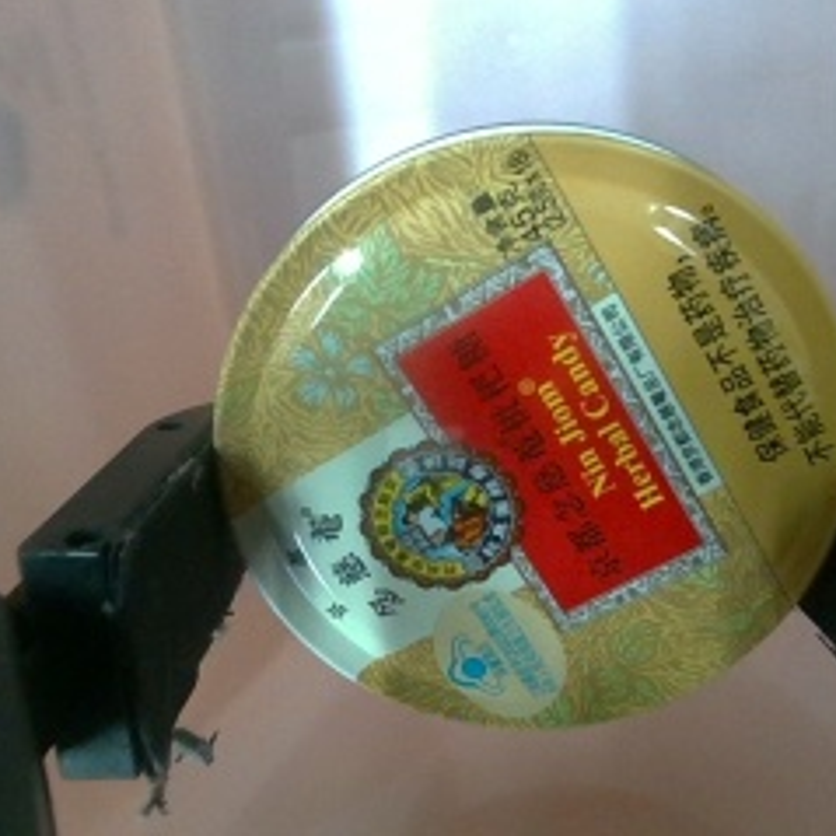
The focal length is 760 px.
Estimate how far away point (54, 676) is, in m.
0.068
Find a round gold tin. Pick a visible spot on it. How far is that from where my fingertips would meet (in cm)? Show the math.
Where the fingertips would meet: at (499, 460), depth ≈ 11.2 cm
Round gold tin: at (536, 407), depth ≈ 7.9 cm
Forward = object depth − fingertip depth = 7.9 − 11.2 = -3.3 cm
Right of the fingertips ≈ 0.1 cm
Down from the fingertips ≈ -0.7 cm
Total distance = √(forward² + right² + down²) = √((-3.3)² + 0.1² + (-0.7)²) = 3.4 cm
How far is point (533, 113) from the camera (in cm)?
15.8
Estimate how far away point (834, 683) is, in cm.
19.9
